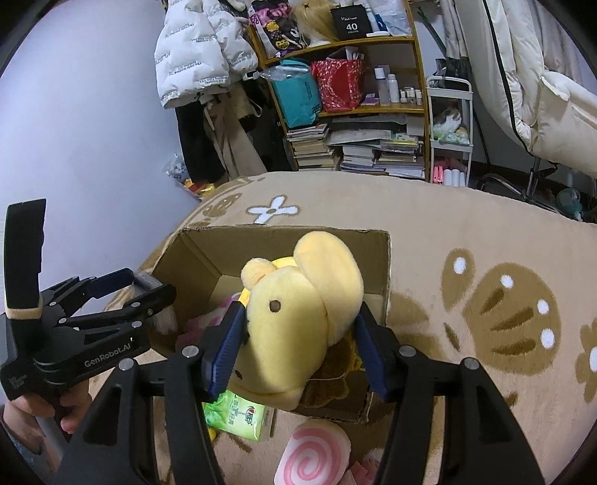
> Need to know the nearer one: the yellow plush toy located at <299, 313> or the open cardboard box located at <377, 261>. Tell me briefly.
The yellow plush toy, by the look of it.
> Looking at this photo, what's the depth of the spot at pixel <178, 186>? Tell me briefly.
Somewhere near 1203 millimeters.
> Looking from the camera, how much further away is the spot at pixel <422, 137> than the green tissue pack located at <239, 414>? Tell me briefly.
Depth difference is 686 millimeters.
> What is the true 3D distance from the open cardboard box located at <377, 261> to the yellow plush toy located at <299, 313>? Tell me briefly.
Roughly 135 millimeters.
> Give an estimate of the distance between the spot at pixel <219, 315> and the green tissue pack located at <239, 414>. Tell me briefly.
The distance is about 111 millimeters.
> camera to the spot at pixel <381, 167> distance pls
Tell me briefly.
Roughly 1027 millimeters.
